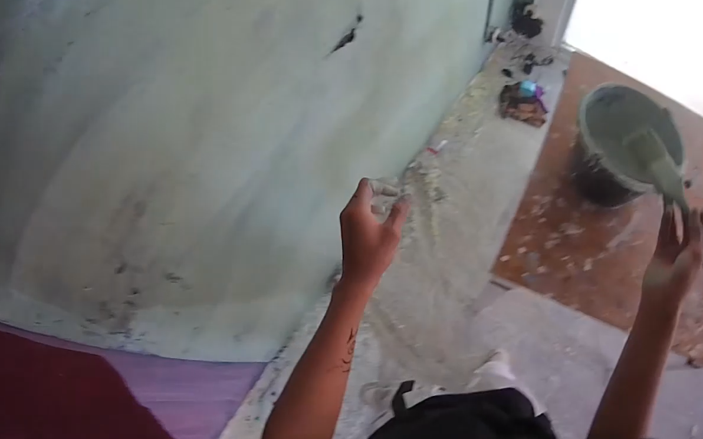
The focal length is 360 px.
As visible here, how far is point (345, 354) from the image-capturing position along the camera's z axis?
40.3cm

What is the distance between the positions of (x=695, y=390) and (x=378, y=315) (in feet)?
5.538

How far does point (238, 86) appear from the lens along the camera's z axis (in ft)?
2.132

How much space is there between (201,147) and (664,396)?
205.7 centimetres

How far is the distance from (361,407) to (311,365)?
120.3 cm

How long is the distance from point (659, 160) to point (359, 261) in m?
0.409

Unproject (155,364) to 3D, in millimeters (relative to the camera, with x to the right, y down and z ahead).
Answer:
(-540, 381, 809)

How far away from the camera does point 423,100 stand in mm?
1346

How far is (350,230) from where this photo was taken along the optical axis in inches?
17.14

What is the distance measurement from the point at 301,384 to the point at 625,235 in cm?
78.5

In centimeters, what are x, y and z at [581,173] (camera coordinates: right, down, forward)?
(55.7, -11.2, 74.9)

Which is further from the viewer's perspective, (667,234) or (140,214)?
(140,214)

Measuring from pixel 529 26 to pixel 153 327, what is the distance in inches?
89.59

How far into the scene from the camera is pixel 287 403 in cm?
37.4

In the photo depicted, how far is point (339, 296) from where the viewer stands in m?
0.430

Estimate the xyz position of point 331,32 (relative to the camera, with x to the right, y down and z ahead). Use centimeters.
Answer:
(-6.1, -43.5, 76.7)

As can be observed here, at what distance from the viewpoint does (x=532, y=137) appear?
5.525 feet

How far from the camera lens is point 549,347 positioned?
1.342 meters

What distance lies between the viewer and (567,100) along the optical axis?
31.91 inches
